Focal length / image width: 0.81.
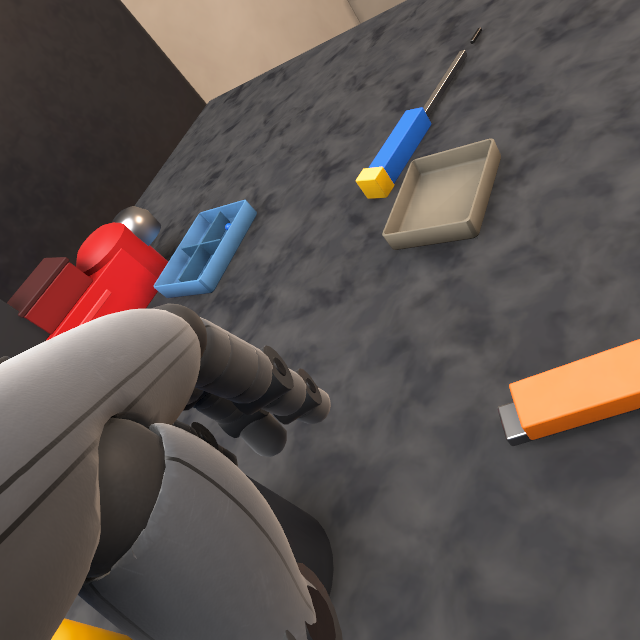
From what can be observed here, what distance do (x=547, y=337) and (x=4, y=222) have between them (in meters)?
1.24

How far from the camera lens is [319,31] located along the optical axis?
257.8 centimetres

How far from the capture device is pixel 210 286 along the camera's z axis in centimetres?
74.4

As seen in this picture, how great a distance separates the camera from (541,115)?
0.56 metres

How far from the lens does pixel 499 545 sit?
332mm

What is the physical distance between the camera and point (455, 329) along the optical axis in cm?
45.6

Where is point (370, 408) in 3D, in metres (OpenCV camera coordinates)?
(0.044, 0.077, 0.458)

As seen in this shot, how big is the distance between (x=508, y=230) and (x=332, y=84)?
0.61m

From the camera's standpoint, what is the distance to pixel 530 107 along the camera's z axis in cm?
58.2

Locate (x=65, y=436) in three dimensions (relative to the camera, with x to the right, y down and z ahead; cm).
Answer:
(-3.5, 1.6, 7.2)

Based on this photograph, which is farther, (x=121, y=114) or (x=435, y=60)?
(x=121, y=114)

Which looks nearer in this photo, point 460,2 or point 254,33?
point 460,2

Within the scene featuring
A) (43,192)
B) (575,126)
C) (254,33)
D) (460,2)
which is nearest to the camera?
(575,126)

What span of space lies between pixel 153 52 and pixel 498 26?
3.740 feet

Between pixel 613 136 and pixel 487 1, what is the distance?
0.45 m

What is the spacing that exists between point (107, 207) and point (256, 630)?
4.818 ft

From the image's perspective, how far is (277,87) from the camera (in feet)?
3.73

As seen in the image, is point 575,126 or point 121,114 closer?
point 575,126

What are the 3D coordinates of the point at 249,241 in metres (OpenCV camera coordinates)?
(-0.105, -0.117, 0.780)

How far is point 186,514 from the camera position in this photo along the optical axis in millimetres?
81

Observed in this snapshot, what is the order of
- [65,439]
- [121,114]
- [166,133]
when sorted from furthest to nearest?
[166,133] > [121,114] > [65,439]

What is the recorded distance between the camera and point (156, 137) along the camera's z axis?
4.993ft

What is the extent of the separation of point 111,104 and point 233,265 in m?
0.94
